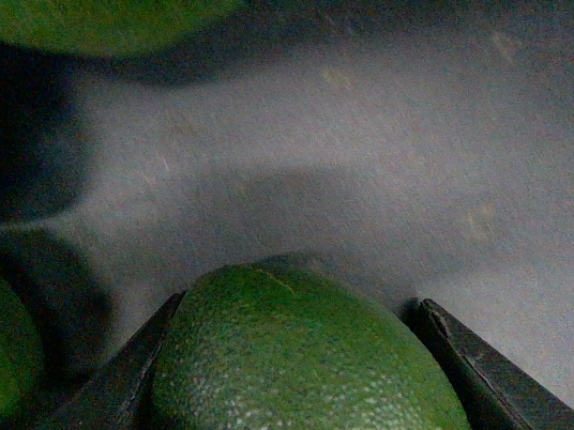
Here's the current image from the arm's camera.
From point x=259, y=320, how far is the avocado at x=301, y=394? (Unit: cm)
1.3 centimetres
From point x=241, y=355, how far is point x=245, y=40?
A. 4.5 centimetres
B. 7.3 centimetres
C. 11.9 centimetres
B. 7.3 centimetres
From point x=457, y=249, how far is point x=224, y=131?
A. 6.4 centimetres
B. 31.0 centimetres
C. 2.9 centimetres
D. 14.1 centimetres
A. 6.4 centimetres
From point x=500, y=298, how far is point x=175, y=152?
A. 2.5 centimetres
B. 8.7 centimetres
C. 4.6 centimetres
B. 8.7 centimetres
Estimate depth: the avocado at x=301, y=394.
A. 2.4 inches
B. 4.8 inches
A. 2.4 inches
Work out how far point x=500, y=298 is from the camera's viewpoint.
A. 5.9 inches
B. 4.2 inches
B. 4.2 inches
